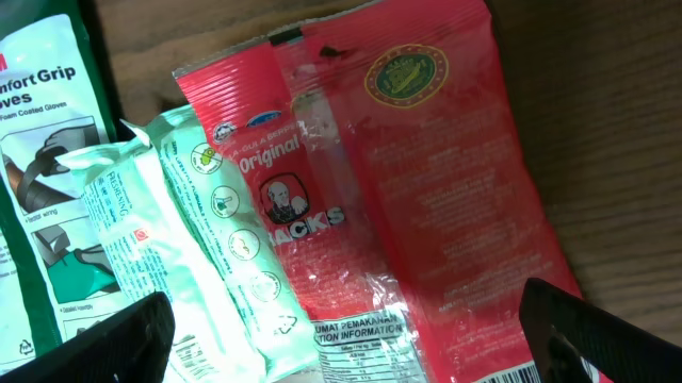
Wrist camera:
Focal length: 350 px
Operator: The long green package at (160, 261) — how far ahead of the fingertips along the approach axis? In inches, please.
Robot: 1.8 inches
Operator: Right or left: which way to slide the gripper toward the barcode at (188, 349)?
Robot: left
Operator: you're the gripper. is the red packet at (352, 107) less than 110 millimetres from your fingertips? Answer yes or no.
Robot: yes
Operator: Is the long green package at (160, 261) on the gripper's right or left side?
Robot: left
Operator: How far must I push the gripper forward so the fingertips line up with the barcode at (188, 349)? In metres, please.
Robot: 0.033 metres
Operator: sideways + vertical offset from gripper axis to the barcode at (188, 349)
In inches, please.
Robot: left by 2.5 inches, then down by 2.1 inches
